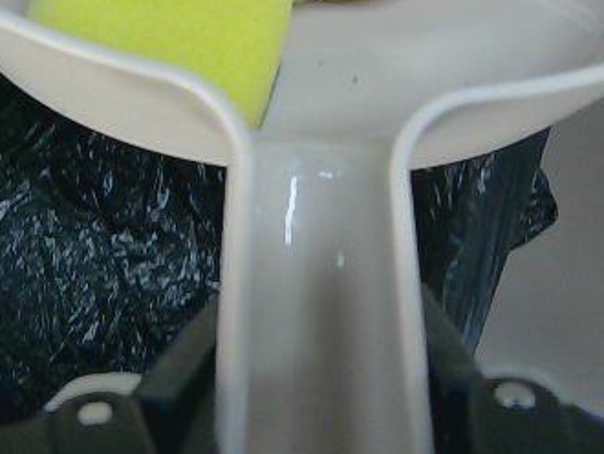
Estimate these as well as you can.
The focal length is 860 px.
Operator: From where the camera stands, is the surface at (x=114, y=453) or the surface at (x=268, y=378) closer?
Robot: The nearer one is the surface at (x=114, y=453).
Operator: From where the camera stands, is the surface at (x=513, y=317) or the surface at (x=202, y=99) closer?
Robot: The nearer one is the surface at (x=202, y=99).
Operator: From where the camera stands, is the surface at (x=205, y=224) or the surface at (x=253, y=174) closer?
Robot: The nearer one is the surface at (x=253, y=174).
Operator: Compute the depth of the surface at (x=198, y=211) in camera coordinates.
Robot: Maybe 41.1 cm.
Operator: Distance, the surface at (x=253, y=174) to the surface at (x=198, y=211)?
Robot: About 27.1 cm apart.
